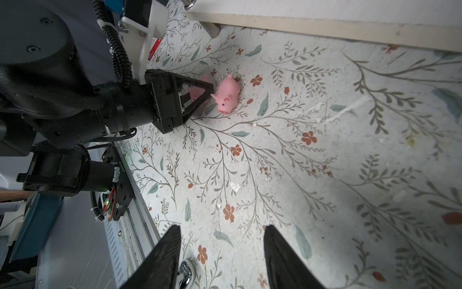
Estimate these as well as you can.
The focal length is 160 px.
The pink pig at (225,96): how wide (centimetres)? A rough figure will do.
About 3 centimeters.
